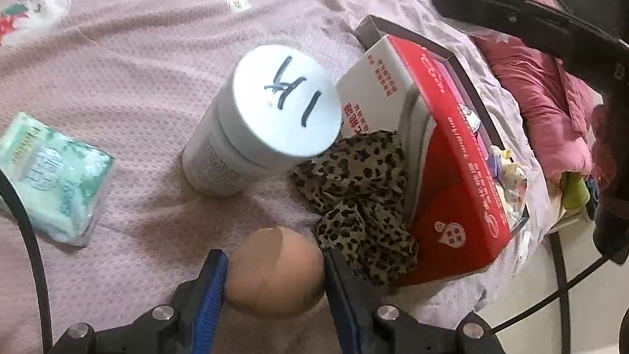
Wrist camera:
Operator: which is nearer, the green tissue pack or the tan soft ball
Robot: The tan soft ball.
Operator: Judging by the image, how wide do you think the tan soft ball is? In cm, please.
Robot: 3.6 cm.
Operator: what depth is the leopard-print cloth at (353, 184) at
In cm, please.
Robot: 18.6 cm.
